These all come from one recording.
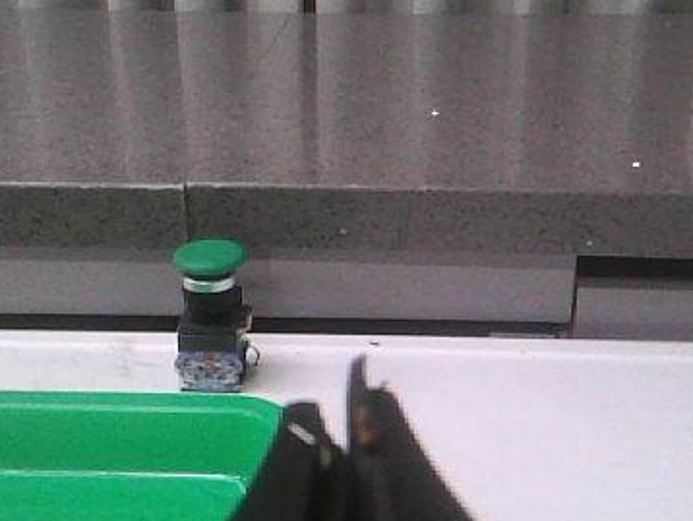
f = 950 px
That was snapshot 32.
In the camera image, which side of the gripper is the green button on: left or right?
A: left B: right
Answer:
A
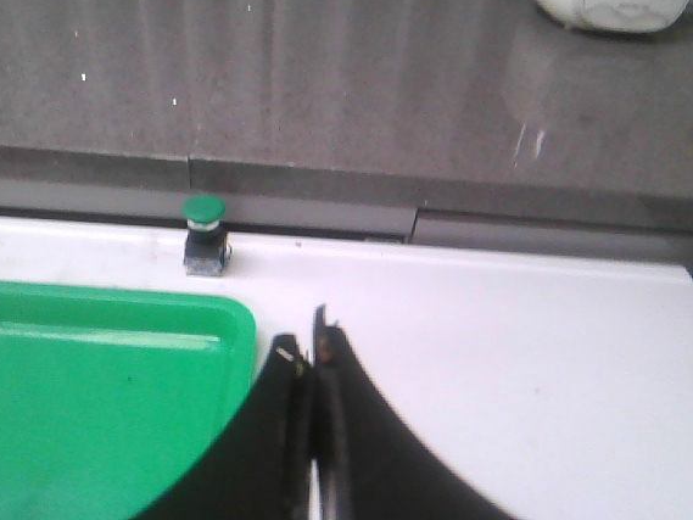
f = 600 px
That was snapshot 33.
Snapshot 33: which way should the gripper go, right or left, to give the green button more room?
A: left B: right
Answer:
B
